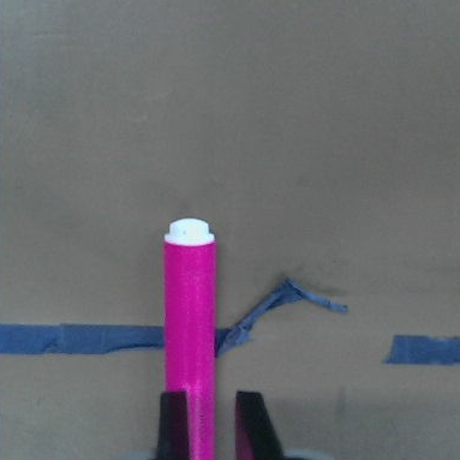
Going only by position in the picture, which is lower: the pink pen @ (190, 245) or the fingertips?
The fingertips
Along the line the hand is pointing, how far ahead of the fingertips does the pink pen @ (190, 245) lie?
Approximately 0.011 m
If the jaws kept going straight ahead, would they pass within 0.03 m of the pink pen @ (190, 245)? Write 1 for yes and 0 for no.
0
